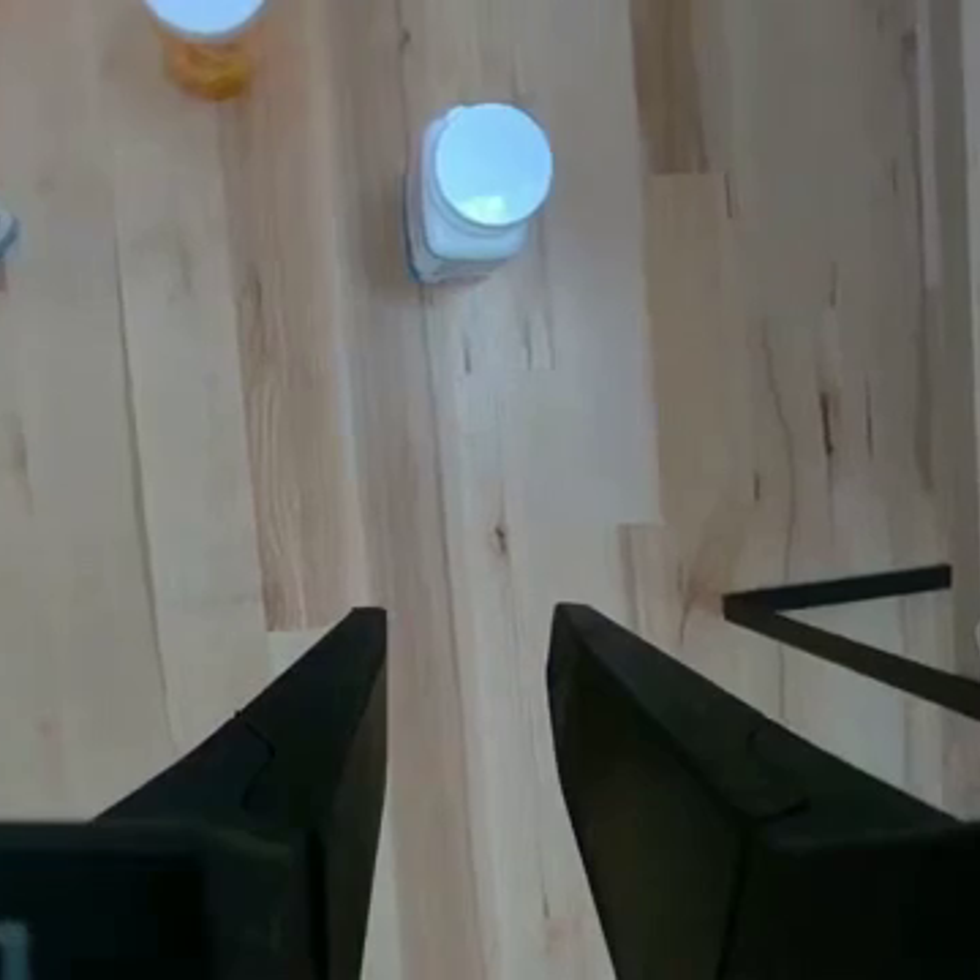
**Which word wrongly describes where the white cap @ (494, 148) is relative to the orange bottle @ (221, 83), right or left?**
left

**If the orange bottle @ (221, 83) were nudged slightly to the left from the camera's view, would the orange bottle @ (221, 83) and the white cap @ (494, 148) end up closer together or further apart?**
further apart

